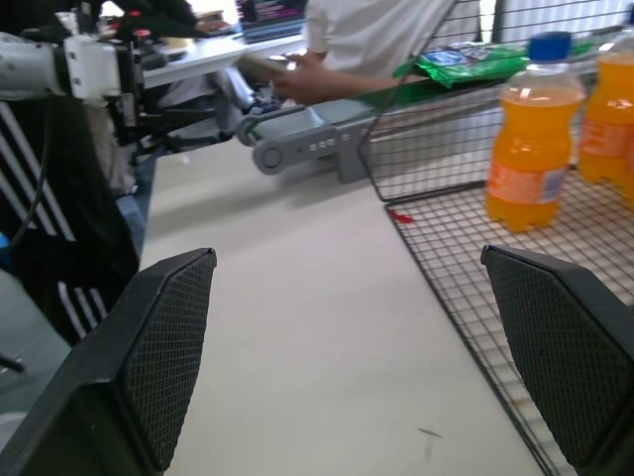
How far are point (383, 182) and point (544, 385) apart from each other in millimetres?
397

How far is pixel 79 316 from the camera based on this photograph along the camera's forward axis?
2.644 feet

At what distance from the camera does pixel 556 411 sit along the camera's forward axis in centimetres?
7.3

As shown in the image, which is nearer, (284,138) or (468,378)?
(468,378)

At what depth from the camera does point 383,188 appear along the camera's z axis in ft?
1.476

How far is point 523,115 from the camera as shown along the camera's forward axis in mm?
297

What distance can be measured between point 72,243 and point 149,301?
0.816 meters

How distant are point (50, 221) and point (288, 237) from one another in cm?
56.5

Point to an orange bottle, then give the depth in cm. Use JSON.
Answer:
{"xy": [530, 128], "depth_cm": 29.9}

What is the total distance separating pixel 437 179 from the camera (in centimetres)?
44.5

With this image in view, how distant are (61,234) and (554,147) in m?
0.800

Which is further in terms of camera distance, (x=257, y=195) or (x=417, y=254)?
(x=257, y=195)

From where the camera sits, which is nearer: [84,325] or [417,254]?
[417,254]

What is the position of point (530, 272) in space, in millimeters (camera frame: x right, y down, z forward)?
(45, 7, 81)

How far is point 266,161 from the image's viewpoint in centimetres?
42.4

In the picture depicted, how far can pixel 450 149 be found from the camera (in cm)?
50.4

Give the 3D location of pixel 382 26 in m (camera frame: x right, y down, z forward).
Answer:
(0.151, -0.456, 0.840)

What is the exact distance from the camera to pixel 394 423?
8.75 inches
